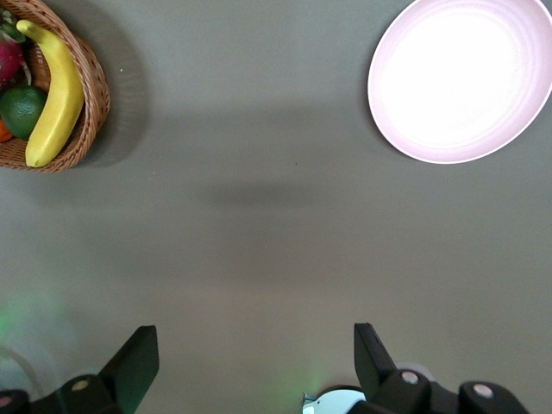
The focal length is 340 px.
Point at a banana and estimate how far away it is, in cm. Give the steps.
Pixel: (53, 96)
Edge pixels: (48, 31), (56, 155)
Span in the image = √((56 - 48)² + (155 - 31)²) = 124 px
Actual span ≈ 16.5 cm
Depth = focal length × actual span / span in the image = 340 × 16.5 / 124 = 45.2 cm
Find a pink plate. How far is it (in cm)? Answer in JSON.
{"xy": [461, 78], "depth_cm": 38.9}
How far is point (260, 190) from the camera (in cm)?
50.7
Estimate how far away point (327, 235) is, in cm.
51.2
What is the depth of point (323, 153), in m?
0.466
